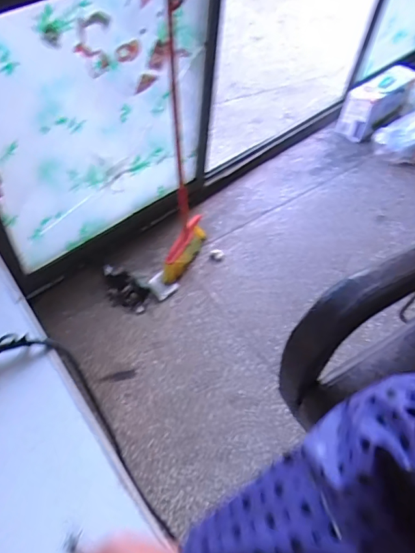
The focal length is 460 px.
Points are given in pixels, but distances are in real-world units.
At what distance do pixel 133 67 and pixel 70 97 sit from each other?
0.673 ft

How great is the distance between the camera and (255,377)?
138.2 centimetres

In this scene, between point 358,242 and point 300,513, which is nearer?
point 300,513

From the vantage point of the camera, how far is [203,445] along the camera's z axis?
1.26 meters

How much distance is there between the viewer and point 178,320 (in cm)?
147.9

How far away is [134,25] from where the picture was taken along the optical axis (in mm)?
1177

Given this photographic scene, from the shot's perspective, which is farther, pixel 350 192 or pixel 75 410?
pixel 350 192

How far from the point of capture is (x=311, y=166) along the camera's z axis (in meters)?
2.04

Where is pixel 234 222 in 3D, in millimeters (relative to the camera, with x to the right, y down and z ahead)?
(100, -204, 1778)

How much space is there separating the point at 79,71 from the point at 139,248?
68.8 centimetres

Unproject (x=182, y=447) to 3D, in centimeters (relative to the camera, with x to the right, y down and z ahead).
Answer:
(-6.9, 46.3, 124.9)

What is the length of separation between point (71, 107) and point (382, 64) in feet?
5.79

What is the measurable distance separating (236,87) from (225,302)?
1234mm

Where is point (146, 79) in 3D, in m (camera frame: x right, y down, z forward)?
(-0.175, -0.562, 1.315)

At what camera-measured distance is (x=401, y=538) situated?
0.32m

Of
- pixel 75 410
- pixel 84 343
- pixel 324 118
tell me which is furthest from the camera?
pixel 324 118

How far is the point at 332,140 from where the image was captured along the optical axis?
2.16 metres

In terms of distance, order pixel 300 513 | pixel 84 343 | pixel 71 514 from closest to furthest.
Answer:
pixel 300 513
pixel 71 514
pixel 84 343

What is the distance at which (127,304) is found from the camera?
4.908 feet

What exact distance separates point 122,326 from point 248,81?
189.5 cm

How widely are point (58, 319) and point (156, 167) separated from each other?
59.5 cm

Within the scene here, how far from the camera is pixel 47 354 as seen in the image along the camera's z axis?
576 millimetres
